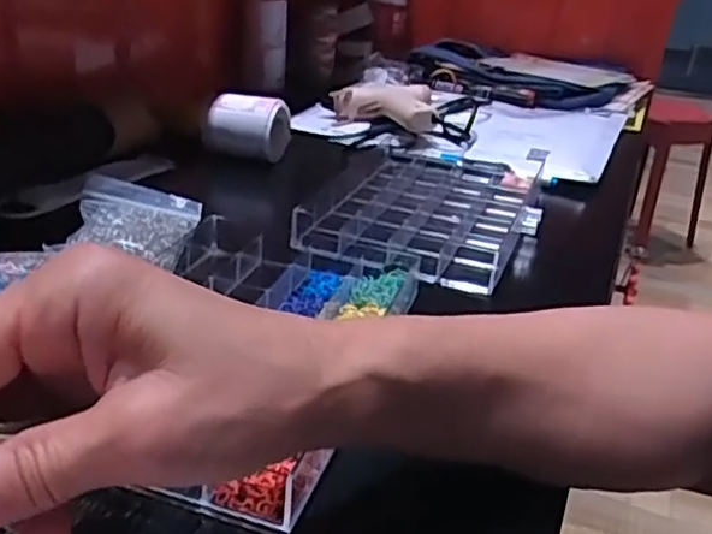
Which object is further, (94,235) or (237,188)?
(237,188)

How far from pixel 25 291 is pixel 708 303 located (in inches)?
80.10

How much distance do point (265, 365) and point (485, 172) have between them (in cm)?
45.0

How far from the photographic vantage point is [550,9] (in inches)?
50.55

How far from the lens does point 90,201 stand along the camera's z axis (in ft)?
1.629

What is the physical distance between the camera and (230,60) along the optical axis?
0.903m

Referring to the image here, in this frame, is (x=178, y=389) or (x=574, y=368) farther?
(x=574, y=368)

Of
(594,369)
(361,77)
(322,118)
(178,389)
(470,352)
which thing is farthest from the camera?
(361,77)

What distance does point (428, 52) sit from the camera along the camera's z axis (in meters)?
0.882

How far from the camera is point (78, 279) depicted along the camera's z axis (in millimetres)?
204

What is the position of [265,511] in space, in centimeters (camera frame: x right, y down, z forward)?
(-3.5, 9.4, 28.4)

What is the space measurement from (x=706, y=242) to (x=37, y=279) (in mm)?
2332

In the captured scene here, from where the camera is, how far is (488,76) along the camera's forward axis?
867 millimetres

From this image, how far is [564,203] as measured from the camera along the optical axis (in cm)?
63.4

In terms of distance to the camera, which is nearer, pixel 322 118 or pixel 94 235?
pixel 94 235

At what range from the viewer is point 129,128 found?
2.094 ft

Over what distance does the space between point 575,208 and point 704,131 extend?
1.630m

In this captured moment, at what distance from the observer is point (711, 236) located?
7.430 feet

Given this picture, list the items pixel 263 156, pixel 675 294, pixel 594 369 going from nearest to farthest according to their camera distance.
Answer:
pixel 594 369
pixel 263 156
pixel 675 294

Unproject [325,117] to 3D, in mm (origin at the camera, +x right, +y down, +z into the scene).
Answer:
(-32, -155, 768)

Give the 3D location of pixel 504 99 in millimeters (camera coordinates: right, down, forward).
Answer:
(164, -186, 826)

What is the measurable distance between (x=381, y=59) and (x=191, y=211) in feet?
1.529

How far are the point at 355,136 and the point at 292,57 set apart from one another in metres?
0.211
